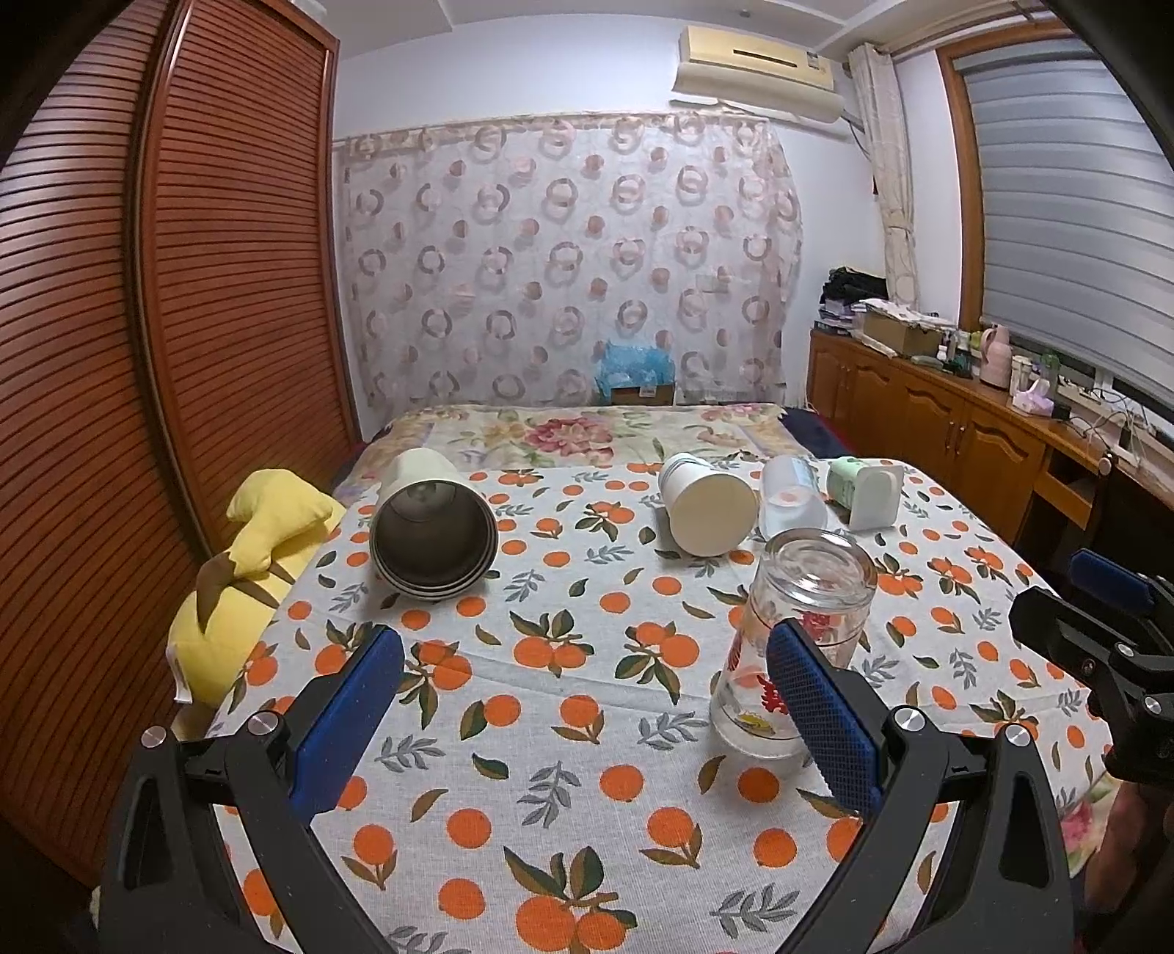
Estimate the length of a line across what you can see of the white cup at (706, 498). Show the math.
Actual size ≈ 6.8 cm
Edge pixels: (681, 549), (721, 470)
Size in the image = sqrt((721 - 681)^2 + (549 - 470)^2) = 89 px
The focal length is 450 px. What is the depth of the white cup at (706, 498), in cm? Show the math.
Distance = focal length * actual size / size in the image = 450 * 6.8 / 89 = 34.4 cm
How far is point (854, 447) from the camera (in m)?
1.85
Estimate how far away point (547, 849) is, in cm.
15.5
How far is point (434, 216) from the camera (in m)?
1.77
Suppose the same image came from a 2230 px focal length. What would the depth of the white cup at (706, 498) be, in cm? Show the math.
Distance = focal length * actual size / size in the image = 2230 * 6.8 / 89 = 170.4 cm
